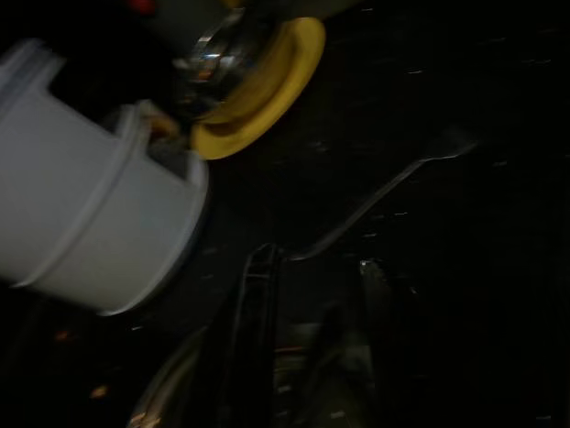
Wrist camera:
<question>What depth would a depth sensor at the camera report for the spot at pixel (383, 192)?
(A) 39.7 cm
(B) 27.1 cm</question>
<answer>(B)</answer>
<question>distance the spot at pixel (383, 192) and the spot at pixel (173, 312)
(A) 5.1 cm
(B) 8.6 cm
(C) 25.1 cm
(D) 14.7 cm</question>
<answer>(C)</answer>
<question>For this image, is the spot at pixel (262, 181) less than 30 cm away from the camera?
(A) No
(B) Yes</question>
<answer>(A)</answer>
<question>Estimate the distance that separates the spot at pixel (179, 205) and the spot at pixel (262, 181).
(A) 29.8 cm
(B) 10.0 cm
(C) 17.3 cm
(D) 5.8 cm</question>
<answer>(B)</answer>
<question>Under 60 cm from the camera, the spot at pixel (265, 50)?
(A) Yes
(B) No</question>
<answer>(A)</answer>
<question>Estimate the real-world distance between the spot at pixel (365, 282) and the spot at pixel (265, 50).
(A) 38.1 cm
(B) 21.8 cm
(C) 12.5 cm
(D) 7.2 cm</question>
<answer>(A)</answer>
<question>distance camera the spot at pixel (179, 205)
(A) 41.5 cm
(B) 20.2 cm
(C) 85.2 cm
(D) 174.9 cm</question>
<answer>(A)</answer>
<question>Let me know the depth of the spot at pixel (173, 312).
(A) 21.1 cm
(B) 133.0 cm
(C) 38.9 cm
(D) 71.9 cm</question>
<answer>(C)</answer>
